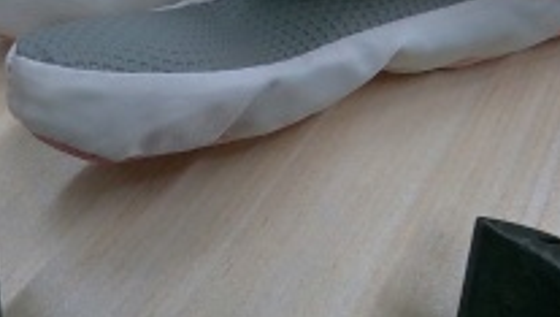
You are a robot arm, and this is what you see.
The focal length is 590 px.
Which would the camera see as farther away: the surface at (x=87, y=36) or the surface at (x=325, y=177)?
The surface at (x=325, y=177) is the farther one.

Please report how much more distance separates the camera from the surface at (x=463, y=58) than from the surface at (x=117, y=191).
0.024m farther.

Estimate how far from the lens the surface at (x=85, y=17) is.
It's about 0.112m away.

Please verify whether the lens is less than 0.05m from the surface at (x=453, y=4). (Y/N)
N

Depth to the surface at (x=58, y=207), please.
I'd estimate 0.109m.

